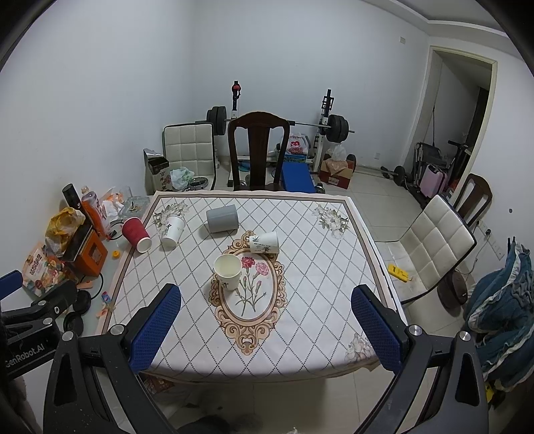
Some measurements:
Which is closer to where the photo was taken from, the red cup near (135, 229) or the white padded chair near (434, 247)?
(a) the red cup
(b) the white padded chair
a
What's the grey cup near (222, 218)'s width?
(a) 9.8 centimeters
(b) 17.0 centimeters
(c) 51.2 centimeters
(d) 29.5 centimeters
a
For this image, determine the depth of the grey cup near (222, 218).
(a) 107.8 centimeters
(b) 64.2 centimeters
b
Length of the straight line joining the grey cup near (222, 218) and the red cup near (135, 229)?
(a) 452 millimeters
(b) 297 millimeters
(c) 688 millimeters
b
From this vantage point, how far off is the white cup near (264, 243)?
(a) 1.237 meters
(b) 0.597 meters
b
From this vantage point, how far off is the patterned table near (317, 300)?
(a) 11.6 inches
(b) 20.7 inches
b
